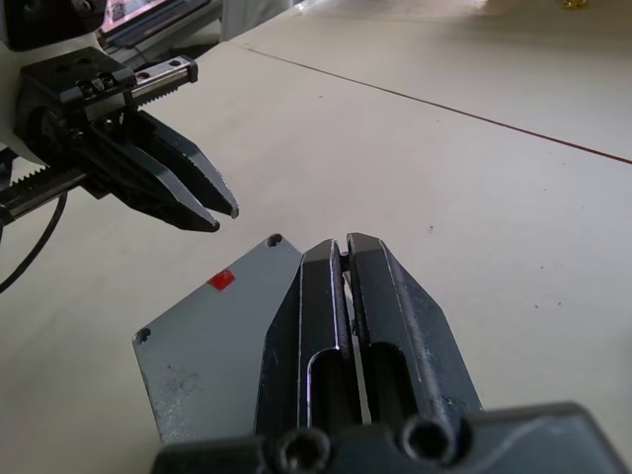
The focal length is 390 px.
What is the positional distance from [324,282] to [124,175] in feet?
0.364

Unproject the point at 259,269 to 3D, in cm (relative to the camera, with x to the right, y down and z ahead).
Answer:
(-2.3, 1.3, 16.0)

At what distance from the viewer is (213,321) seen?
14.4 cm

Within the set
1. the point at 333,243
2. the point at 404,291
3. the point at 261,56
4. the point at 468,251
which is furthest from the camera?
the point at 261,56

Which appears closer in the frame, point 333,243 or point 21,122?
point 333,243

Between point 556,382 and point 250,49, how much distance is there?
0.612 m

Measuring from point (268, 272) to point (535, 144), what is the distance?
0.619ft

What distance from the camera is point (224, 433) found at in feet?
0.366

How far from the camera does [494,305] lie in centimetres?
16.6

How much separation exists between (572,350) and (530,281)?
3.4 cm

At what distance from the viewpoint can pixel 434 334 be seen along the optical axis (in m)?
0.066

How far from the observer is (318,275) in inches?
3.25

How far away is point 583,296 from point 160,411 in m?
0.167

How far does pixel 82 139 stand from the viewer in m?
0.156

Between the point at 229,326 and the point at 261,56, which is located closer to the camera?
the point at 229,326

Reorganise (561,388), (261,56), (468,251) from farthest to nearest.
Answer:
(261,56)
(468,251)
(561,388)

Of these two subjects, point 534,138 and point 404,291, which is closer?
point 404,291

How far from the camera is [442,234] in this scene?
0.666 feet

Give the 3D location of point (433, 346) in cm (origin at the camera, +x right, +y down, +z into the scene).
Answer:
(1.9, 1.8, 6.4)

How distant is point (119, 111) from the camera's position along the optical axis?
165 mm

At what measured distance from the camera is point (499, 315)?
0.163 m

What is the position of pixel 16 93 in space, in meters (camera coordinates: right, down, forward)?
(-0.121, -0.058, 0.156)
